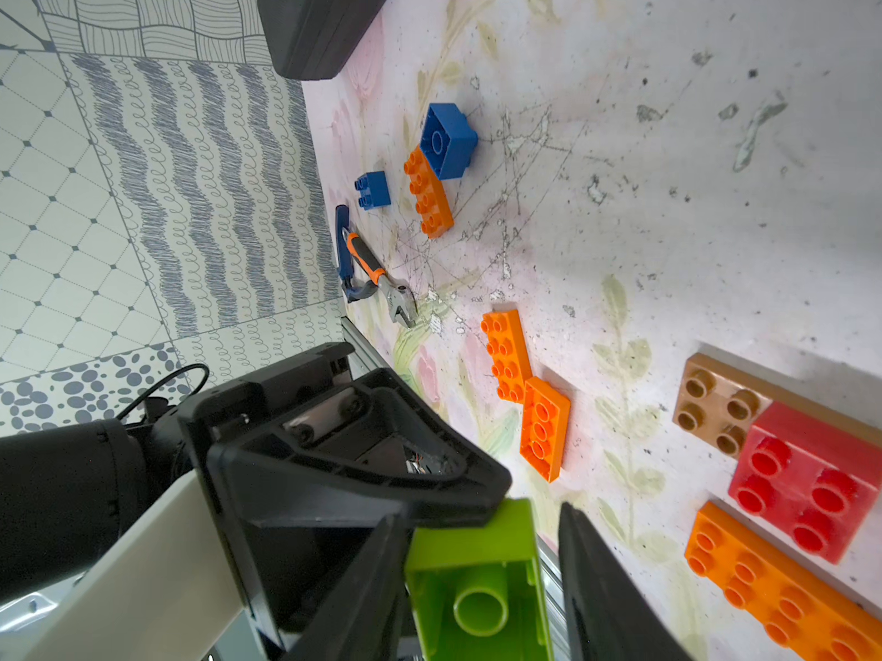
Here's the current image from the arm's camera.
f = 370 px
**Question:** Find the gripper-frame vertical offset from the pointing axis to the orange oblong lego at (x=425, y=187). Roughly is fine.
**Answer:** 4 centimetres up

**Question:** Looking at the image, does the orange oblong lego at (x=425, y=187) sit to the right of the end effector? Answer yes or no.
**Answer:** no

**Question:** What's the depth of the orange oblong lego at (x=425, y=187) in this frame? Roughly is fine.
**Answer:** 30 centimetres

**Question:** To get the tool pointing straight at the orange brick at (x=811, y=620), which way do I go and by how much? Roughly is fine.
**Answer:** 13 centimetres to the right; 7 centimetres down

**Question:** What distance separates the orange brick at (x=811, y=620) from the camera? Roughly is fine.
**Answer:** 14 centimetres

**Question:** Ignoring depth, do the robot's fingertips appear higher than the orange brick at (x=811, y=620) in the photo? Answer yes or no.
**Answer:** yes

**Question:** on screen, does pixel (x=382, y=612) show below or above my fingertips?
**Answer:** below

